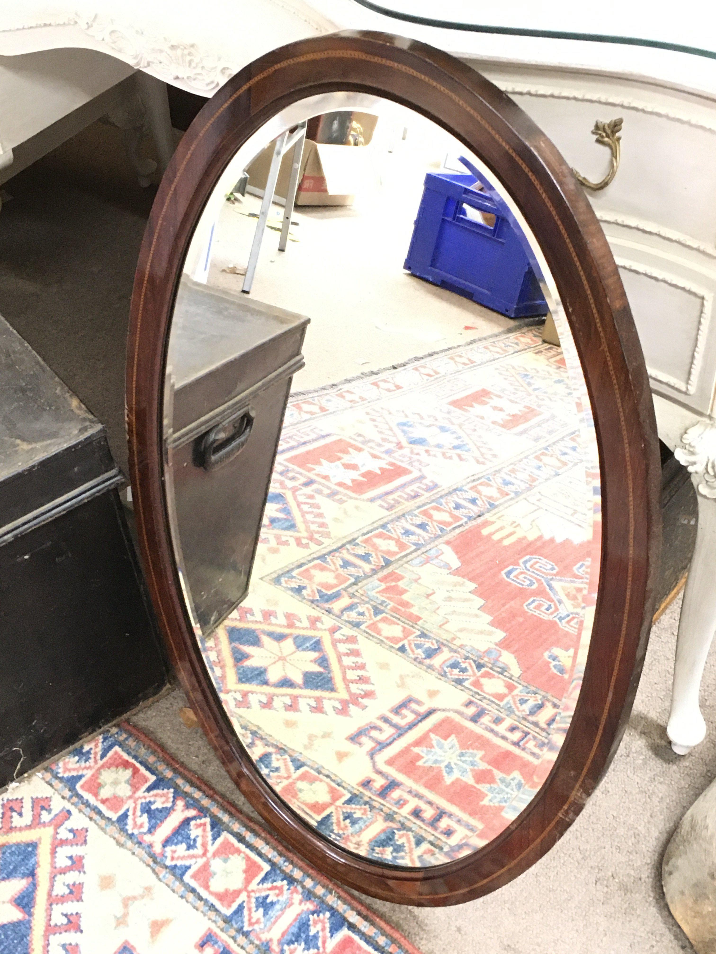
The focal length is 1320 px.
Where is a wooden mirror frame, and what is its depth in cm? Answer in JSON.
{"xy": [601, 373], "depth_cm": 115.3}
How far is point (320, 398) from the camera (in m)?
1.54
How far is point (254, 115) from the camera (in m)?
1.32
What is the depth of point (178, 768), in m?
1.69
